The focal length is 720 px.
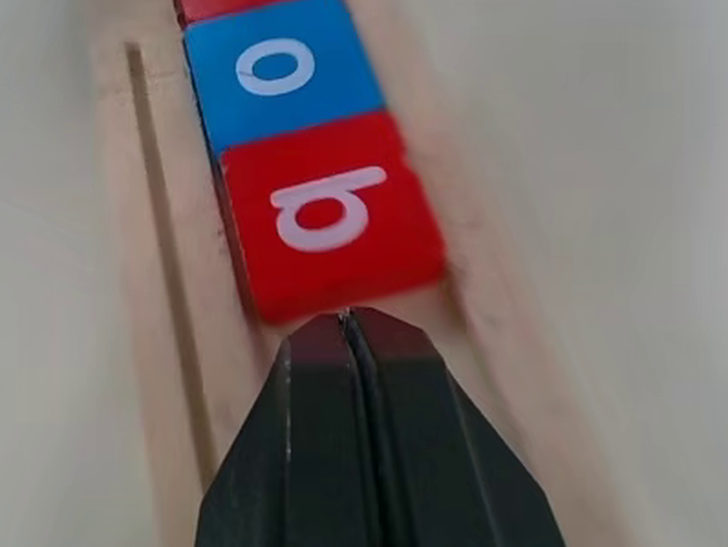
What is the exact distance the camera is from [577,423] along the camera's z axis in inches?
4.16

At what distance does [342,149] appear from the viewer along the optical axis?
0.115m

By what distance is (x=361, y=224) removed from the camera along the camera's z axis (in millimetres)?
108

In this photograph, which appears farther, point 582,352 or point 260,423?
point 582,352

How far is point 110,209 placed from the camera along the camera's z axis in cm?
13.3

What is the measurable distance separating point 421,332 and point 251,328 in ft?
0.096

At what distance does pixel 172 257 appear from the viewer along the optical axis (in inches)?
4.54

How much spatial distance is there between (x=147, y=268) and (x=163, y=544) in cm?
4.3

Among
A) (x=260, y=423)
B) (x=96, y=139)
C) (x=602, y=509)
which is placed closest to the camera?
(x=260, y=423)

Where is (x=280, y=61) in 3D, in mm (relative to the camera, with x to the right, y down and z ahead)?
(-15, -37, 126)

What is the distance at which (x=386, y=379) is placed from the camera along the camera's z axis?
0.073 metres

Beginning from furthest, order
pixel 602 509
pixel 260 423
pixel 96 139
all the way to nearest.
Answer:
pixel 96 139
pixel 602 509
pixel 260 423

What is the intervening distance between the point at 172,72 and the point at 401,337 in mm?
78

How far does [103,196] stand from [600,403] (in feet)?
0.311

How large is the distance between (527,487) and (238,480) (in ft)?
0.087

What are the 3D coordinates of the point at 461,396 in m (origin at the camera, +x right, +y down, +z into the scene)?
(0.010, 0.013, 0.077)

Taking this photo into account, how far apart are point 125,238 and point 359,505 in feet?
0.247

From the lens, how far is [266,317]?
106mm

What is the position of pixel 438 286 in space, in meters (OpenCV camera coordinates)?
(0.011, 0.002, 0.111)

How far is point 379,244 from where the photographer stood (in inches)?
4.19

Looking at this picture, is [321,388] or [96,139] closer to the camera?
[321,388]

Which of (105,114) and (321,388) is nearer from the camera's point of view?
(321,388)

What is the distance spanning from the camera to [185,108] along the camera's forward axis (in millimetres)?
131
